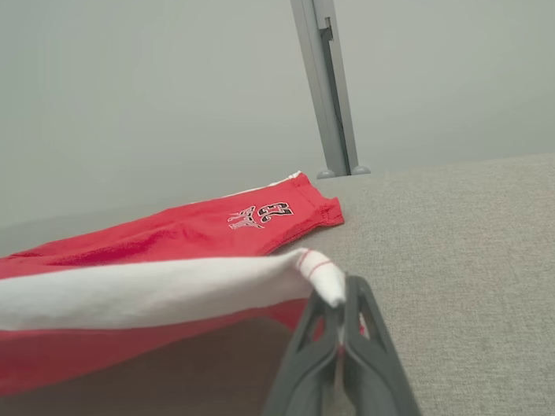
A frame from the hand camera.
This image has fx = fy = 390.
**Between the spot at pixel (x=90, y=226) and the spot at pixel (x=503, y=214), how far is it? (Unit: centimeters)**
About 46.2 centimeters apart.

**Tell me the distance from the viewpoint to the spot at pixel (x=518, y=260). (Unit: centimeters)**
Its depth is about 24.6 centimeters.

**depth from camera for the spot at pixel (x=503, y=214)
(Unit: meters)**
About 0.300 meters.

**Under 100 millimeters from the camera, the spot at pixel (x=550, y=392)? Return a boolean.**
False

